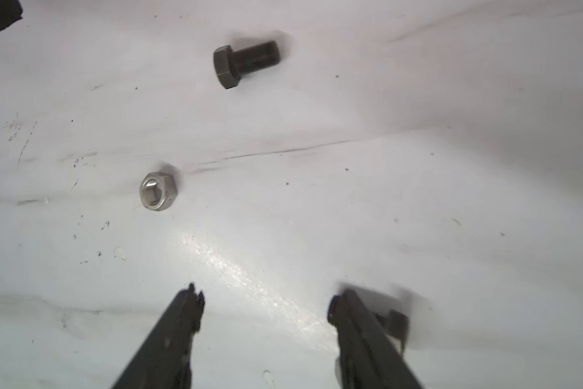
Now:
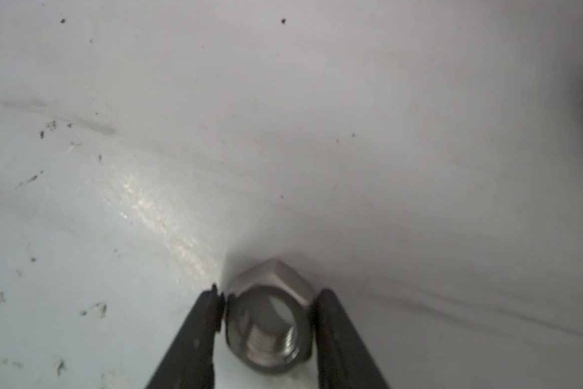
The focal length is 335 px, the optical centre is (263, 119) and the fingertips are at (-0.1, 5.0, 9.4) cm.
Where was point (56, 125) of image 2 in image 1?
[78, 160]
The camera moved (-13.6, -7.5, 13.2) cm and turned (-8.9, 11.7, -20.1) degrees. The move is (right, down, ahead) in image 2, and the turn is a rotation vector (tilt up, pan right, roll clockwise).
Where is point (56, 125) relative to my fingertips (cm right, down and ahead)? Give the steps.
Same point in image 1: (78, 160)
Lens distortion: small
Corrected for the turn = (78, 160) rotated by (8.9, -11.7, 20.1) degrees = (-19, 21)
Shift in y = 21 - 125 = -104 px
Pixels from centre = 21 - 119 = -98 px
Depth = (focal length * move down - pixels from centre * move ahead) / shift = (335 * (-7.5) - (-98) * 13.2) / (-104) = (-2512.5 - (-1293.6)) / (-104) = -1218.9 / (-104) = 11.7 cm
Right of the camera = (x - centre x) * depth / focal length = (56 - 263) * 11.7 / 335 = -7.2 cm
Down from the camera = (y - centre y) * depth / focal length = (125 - 119) * 11.7 / 335 = 0.2 cm
From the fingertips = (right, down, depth) - fingertips = (-7.2, 0.2, 11.7) - (-0.1, 5.0, 9.4) = (-7.1, -4.8, 2.3) cm
Between the fingers? no
